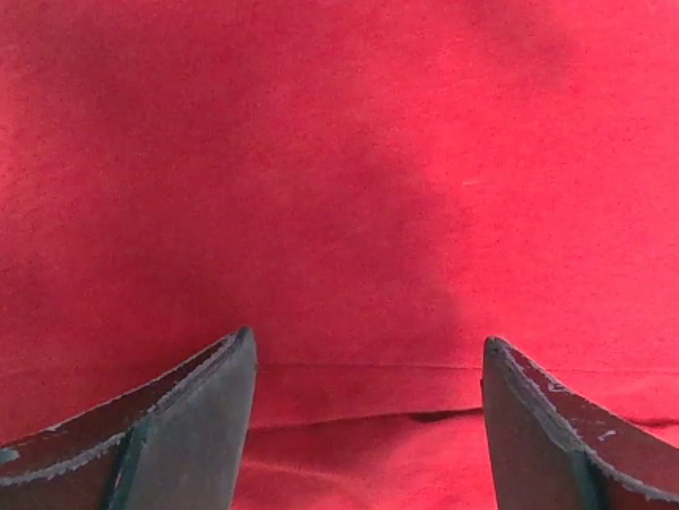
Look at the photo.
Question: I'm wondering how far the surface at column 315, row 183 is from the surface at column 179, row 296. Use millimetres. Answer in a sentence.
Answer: The estimated distance from the surface at column 315, row 183 to the surface at column 179, row 296 is 41 mm.

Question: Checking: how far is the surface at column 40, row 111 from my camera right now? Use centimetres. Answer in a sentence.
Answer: Looking through the camera, the surface at column 40, row 111 is about 12.5 cm away.

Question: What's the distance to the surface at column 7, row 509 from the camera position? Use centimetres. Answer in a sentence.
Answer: The camera is separated from the surface at column 7, row 509 by 5.8 cm.

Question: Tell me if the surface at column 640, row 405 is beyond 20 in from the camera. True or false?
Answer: False

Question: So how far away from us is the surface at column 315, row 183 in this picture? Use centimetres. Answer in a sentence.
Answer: Relative to the camera, the surface at column 315, row 183 sits at a depth of 14.6 cm.

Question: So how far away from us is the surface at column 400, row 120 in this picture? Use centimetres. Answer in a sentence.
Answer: The surface at column 400, row 120 sits 14.6 cm from the camera.

